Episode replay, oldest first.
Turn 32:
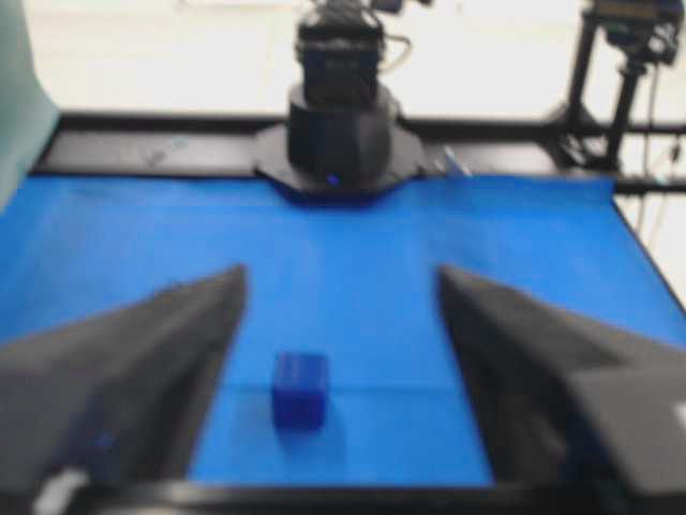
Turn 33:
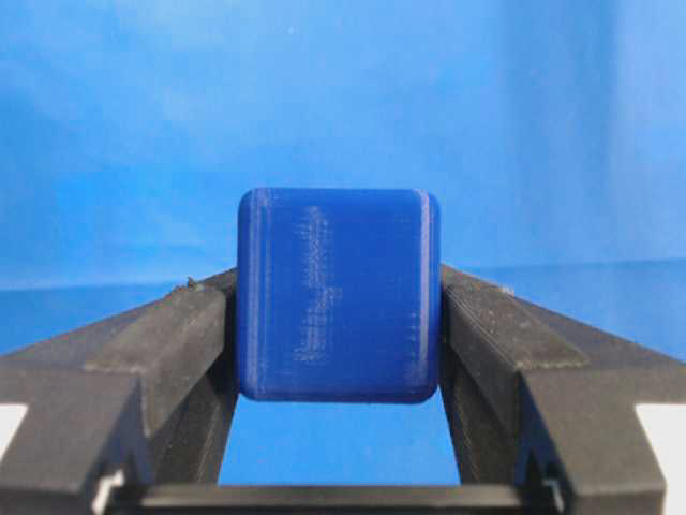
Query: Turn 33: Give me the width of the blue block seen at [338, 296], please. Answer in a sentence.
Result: A gripper closing on the blue block seen at [338, 296] needs an opening of about 3.9 centimeters.
